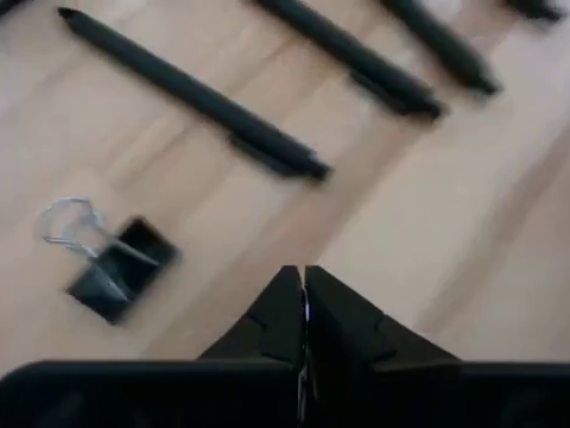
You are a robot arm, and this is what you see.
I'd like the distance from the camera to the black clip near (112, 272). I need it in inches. 4.8
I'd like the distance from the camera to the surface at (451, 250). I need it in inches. 5.2
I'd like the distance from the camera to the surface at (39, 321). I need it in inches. 4.6
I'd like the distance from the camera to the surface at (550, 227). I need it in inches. 5.4
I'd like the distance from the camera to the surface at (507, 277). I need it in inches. 5.2
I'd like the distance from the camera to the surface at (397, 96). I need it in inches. 6.0
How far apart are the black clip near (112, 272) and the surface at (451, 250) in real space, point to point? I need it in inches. 4.4
